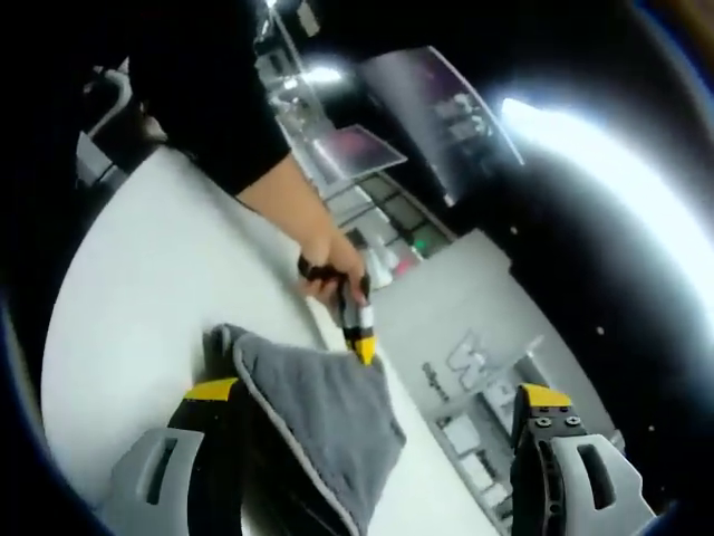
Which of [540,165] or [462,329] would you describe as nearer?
[540,165]

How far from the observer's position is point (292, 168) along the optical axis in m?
0.28

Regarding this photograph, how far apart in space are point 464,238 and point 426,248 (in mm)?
894

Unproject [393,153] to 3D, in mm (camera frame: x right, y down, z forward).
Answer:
(59, -349, 597)

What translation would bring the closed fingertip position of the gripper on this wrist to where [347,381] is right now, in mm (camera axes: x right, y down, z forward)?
(-42, 74, 149)

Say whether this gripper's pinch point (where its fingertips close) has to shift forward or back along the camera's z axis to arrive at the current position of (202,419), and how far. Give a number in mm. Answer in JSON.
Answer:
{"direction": "back", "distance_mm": 66}

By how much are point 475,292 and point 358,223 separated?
2.62m

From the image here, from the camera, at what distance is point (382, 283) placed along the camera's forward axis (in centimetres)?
38.6

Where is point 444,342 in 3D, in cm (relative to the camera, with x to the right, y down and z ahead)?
(86.1, 76.0, 265.7)

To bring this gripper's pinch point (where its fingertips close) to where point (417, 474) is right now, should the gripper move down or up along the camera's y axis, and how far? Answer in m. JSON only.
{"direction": "down", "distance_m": 0.329}

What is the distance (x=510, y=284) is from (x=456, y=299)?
0.79 meters

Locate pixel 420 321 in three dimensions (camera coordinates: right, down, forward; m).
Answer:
(0.585, 0.522, 2.825)

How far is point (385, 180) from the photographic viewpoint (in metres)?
4.87

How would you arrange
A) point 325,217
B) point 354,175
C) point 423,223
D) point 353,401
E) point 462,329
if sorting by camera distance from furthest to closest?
point 423,223
point 462,329
point 354,175
point 325,217
point 353,401

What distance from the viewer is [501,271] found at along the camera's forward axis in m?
2.82

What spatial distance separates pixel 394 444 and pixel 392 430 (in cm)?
3.6

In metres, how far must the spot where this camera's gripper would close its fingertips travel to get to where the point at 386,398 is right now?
0.26

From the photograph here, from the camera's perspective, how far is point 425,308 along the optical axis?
2869mm

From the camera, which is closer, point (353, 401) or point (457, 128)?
point (353, 401)

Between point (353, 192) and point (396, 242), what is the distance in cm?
173.8

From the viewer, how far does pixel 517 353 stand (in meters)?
2.35

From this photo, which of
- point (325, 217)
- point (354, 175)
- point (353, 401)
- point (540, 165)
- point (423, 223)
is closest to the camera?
point (353, 401)

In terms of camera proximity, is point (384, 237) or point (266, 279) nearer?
point (266, 279)

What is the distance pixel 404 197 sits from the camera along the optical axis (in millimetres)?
4543

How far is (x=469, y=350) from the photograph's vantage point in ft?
8.34

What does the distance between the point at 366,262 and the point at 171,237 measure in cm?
28.1

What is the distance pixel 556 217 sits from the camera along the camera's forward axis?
6.301ft
